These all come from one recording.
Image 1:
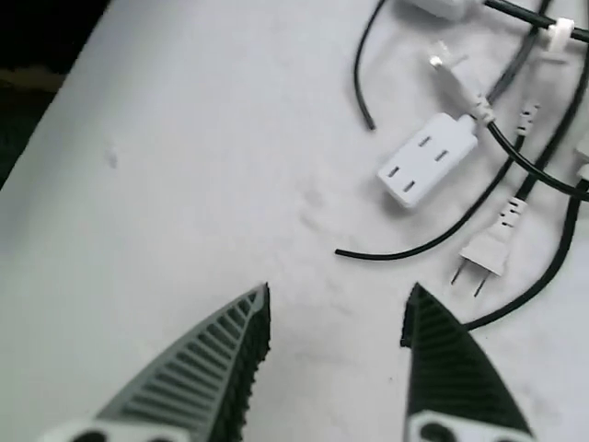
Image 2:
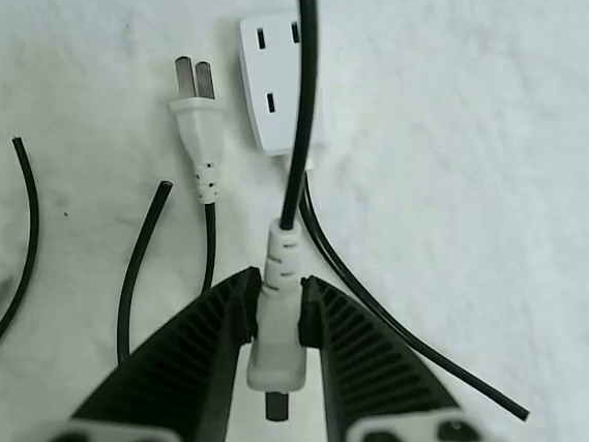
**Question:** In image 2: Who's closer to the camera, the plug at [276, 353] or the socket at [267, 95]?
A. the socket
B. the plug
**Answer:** B

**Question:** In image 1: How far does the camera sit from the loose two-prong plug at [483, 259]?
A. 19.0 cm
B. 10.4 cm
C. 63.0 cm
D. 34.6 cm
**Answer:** A

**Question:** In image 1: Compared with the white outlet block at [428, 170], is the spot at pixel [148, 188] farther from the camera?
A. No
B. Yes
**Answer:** B

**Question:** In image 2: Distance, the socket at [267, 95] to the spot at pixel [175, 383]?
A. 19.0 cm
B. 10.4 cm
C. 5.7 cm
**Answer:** B

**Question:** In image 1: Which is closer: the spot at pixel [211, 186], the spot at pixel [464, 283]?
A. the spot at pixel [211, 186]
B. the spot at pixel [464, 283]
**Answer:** B

